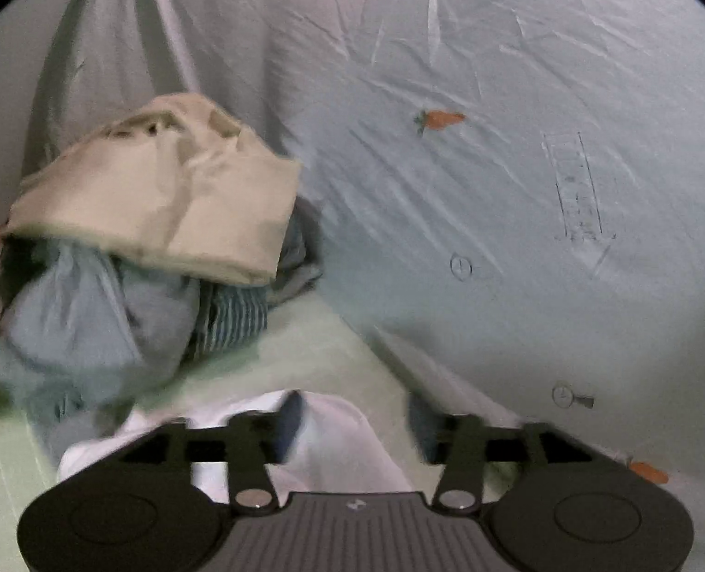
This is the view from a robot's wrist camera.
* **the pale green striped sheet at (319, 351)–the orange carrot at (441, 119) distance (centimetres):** 33.1
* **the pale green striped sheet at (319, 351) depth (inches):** 17.6
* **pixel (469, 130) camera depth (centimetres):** 34.3
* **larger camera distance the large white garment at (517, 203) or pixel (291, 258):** pixel (291, 258)
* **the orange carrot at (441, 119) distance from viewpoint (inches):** 14.3
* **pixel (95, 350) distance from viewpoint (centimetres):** 21.6
